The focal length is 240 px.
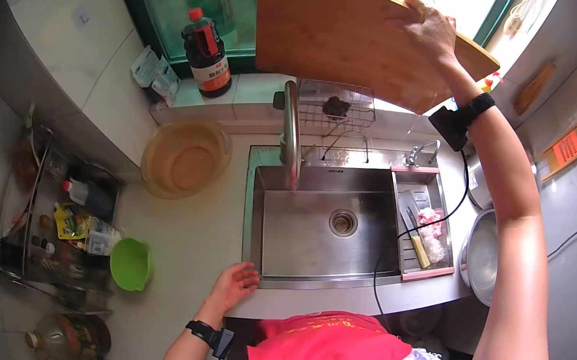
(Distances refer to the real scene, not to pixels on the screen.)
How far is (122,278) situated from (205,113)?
55.3 centimetres

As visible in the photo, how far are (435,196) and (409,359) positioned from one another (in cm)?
69.1

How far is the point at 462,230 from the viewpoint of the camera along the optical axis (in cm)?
65.7

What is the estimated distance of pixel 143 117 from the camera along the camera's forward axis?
0.653 meters

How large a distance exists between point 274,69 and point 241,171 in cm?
32.2

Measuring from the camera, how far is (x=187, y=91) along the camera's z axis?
4.297ft

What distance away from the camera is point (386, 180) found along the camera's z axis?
39.07 inches

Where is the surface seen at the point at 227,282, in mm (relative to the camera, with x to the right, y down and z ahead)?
(-139, 230, 492)

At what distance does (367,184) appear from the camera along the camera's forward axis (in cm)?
102.5

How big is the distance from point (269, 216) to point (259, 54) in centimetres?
73.7

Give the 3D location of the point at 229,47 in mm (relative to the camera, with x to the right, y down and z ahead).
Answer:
(-206, -451, 709)

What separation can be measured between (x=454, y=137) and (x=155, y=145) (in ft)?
2.601

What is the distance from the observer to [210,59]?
568 millimetres

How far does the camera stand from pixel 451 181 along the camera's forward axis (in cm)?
72.8

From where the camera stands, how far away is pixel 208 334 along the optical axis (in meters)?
0.391

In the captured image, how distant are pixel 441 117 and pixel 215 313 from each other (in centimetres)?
55.2

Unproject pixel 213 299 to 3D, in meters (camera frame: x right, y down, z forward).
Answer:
(-0.165, 0.254, 0.451)

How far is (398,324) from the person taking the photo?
3.334 ft
